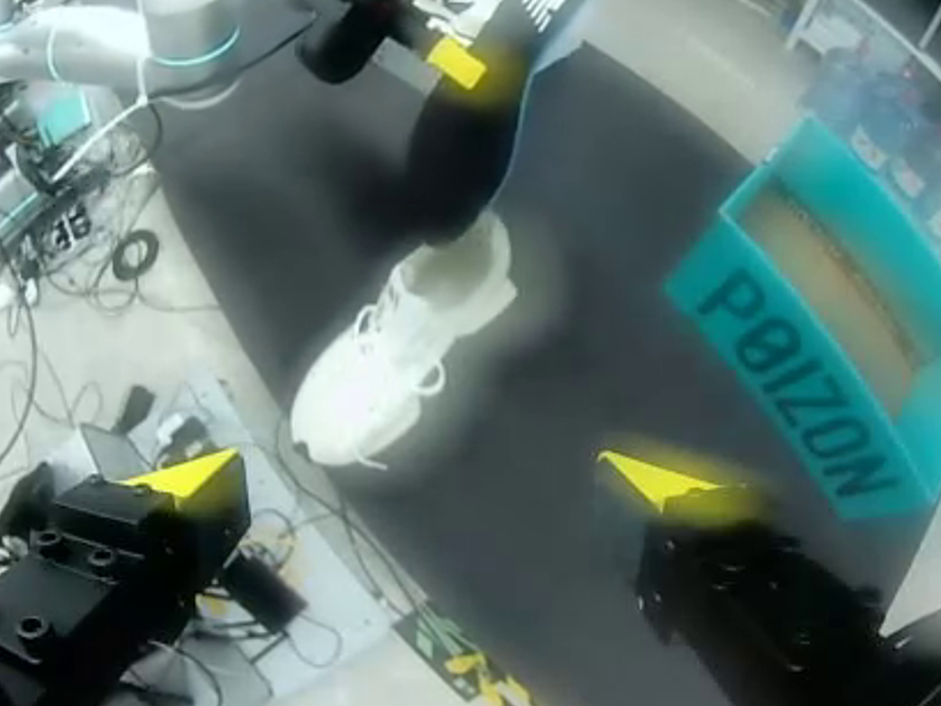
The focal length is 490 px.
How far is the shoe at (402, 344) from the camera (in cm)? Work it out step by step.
True size ~ 27.6 cm
Edge pixels: (313, 460), (498, 222)
Size in pixels = sqrt((498 - 313)**2 + (460 - 222)**2) = 301 px
Depth = focal length * true size / size in pixels = 490 * 27.6 / 301 = 44.9 cm
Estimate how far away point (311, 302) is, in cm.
53.2
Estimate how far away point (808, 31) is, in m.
1.820
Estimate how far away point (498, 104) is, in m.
0.327
